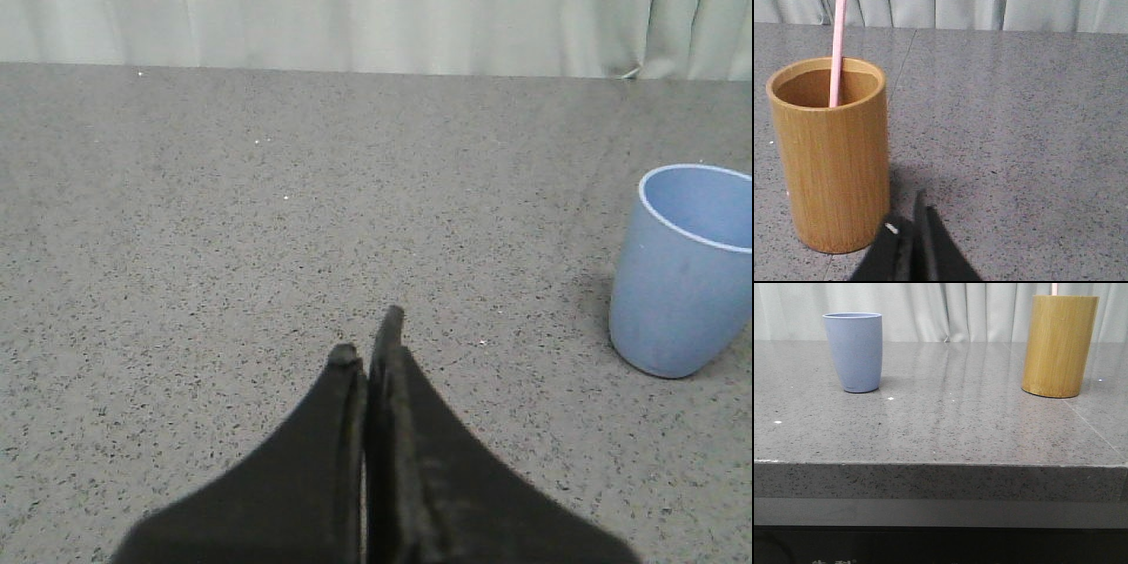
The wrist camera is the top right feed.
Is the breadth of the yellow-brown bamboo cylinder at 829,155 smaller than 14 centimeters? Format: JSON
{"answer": true}
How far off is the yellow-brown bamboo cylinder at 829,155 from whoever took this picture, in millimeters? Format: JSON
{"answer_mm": 295}
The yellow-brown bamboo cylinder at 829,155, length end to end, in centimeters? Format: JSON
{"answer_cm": 14.8}
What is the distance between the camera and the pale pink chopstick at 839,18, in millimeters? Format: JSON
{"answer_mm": 324}
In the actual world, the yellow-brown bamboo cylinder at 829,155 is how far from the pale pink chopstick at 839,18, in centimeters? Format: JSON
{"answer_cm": 10.1}
